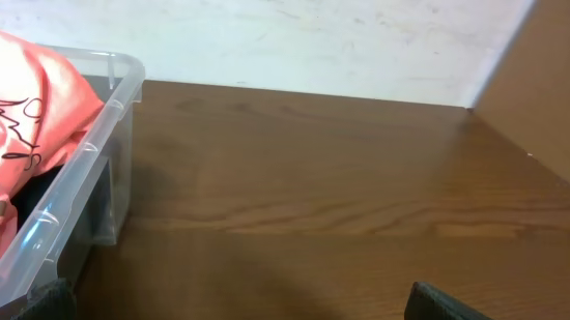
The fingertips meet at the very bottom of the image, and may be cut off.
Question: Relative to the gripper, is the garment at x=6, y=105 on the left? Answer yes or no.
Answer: yes

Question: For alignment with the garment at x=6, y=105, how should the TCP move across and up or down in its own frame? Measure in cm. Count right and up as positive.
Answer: -11.5, 3.9

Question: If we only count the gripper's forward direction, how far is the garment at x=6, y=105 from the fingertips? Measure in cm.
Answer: 9.3

